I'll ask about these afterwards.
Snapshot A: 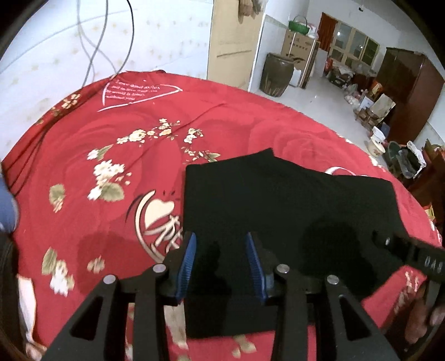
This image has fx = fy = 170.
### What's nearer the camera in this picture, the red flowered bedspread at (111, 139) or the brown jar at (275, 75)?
The red flowered bedspread.

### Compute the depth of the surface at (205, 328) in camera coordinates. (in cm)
11.6 cm.

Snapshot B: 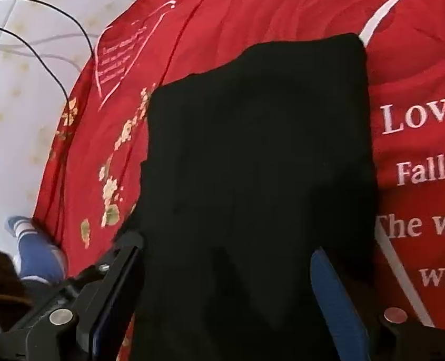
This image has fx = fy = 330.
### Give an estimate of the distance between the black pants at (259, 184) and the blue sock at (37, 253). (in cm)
51.4 cm.

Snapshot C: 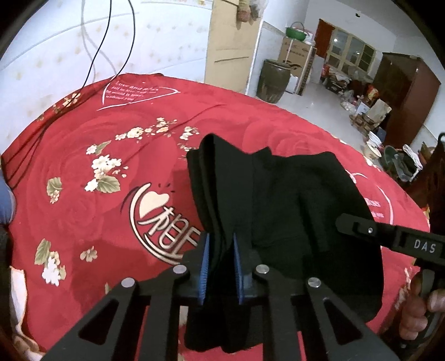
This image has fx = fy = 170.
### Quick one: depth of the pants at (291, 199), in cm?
17.4 cm.

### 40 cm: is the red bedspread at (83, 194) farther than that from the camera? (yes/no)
No.

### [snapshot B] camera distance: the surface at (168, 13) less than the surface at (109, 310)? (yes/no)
No.

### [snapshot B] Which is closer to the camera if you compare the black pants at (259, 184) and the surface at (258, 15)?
The black pants at (259, 184).

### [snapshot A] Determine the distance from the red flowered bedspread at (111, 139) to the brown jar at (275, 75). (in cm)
180.5 cm.

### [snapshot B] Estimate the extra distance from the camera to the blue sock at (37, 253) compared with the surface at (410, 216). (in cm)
39.5 cm.

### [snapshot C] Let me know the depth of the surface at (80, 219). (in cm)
15.6 cm.

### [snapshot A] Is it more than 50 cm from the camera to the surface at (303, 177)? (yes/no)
No.

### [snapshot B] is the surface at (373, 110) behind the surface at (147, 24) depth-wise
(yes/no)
No.

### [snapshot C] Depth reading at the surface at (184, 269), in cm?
7.4 cm.

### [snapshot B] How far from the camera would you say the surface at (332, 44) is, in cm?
15.3 cm.

